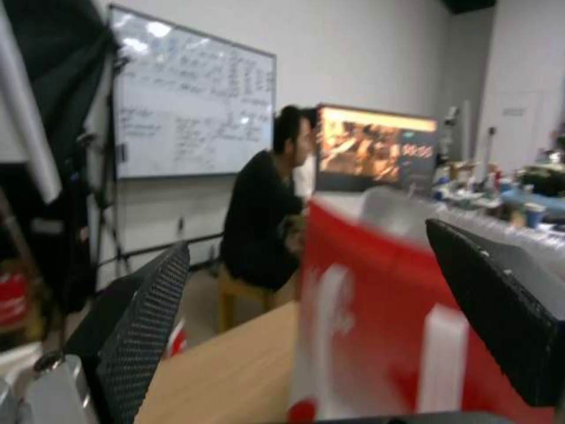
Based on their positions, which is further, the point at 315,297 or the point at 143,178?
the point at 143,178

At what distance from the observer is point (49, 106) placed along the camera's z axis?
2.734 feet

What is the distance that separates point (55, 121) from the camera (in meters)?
0.851

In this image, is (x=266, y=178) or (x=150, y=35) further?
(x=150, y=35)

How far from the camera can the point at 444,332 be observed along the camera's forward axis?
21.5 cm

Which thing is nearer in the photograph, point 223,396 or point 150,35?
point 223,396

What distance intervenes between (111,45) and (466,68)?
604.4 cm

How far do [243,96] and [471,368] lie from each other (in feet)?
9.270

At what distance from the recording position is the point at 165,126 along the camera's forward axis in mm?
2336

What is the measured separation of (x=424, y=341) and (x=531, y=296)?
0.645 ft

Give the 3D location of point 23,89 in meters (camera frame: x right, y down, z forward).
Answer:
(-0.672, -0.246, 0.753)

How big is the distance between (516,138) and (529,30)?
4.087 ft

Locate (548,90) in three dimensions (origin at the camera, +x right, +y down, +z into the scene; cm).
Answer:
(407.5, -142.0, 437.8)

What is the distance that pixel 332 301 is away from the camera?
0.334 meters

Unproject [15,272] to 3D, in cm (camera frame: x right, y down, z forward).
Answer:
(-174.3, 28.5, 189.2)

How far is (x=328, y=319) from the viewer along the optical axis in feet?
1.130

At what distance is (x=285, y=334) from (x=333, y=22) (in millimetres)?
3618

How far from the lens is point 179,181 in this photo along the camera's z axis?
8.857 feet

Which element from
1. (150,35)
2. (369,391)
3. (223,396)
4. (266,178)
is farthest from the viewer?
(150,35)

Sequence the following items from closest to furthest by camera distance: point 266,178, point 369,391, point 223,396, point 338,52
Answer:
point 369,391, point 223,396, point 266,178, point 338,52

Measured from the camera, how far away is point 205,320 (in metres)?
2.203

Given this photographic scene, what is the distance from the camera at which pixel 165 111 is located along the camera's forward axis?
2.317 meters

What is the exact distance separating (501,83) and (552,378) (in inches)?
246.10
